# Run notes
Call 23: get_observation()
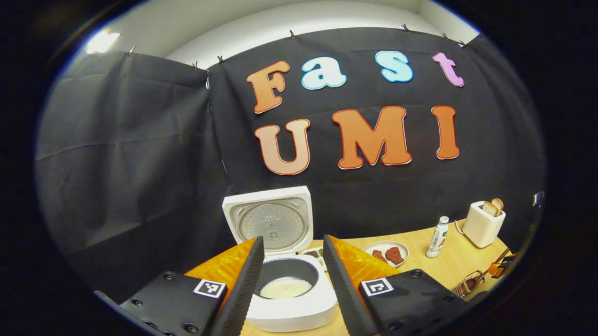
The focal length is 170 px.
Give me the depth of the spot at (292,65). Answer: approximately 863 millimeters
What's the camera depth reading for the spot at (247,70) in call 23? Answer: approximately 982 millimeters
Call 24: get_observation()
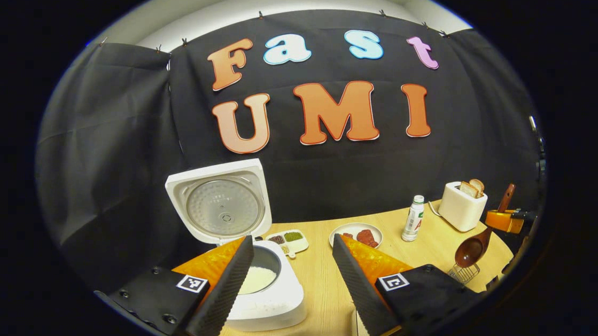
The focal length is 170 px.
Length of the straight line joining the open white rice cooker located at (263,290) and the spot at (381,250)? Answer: approximately 431 millimeters
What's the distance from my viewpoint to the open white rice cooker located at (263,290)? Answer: approximately 250 millimeters
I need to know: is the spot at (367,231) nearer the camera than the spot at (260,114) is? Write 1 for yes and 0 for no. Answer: 1
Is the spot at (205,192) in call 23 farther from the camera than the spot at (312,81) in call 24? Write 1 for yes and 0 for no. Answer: 1
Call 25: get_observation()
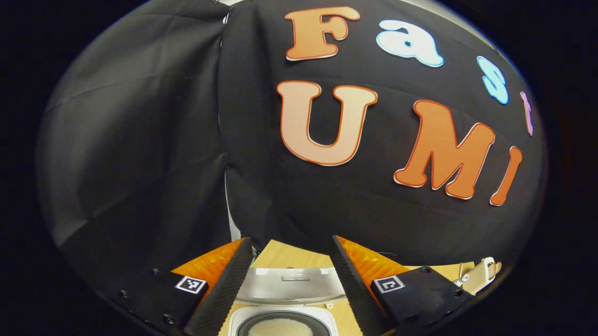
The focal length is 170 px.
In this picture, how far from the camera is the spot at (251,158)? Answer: approximately 809 millimeters
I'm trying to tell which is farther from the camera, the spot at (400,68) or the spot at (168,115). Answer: the spot at (168,115)
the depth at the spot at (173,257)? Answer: approximately 528 millimeters
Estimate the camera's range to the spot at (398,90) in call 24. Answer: approximately 602 millimeters
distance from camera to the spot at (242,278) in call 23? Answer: approximately 75 millimeters
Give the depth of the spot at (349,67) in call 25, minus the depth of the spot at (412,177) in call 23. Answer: -213 millimeters
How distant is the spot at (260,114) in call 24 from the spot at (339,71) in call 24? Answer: approximately 455 millimeters
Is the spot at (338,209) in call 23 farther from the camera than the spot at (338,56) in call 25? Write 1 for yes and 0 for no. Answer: 1
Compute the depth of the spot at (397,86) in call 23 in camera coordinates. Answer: approximately 652 millimeters
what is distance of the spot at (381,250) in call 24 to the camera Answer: approximately 483 millimeters
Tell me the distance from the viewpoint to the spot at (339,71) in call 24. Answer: approximately 654 millimeters
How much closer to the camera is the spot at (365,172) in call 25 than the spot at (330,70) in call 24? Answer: 99 millimeters
